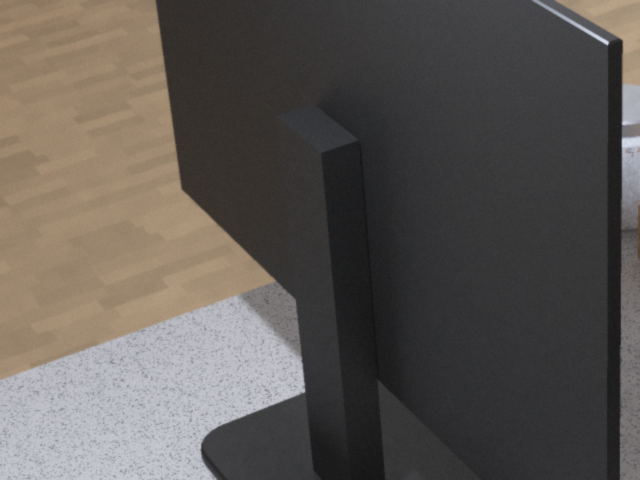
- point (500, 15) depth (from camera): 89.7 cm
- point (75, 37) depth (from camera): 391.2 cm
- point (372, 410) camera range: 118.5 cm
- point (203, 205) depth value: 136.9 cm
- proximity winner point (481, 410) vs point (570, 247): point (570, 247)
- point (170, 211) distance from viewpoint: 328.0 cm
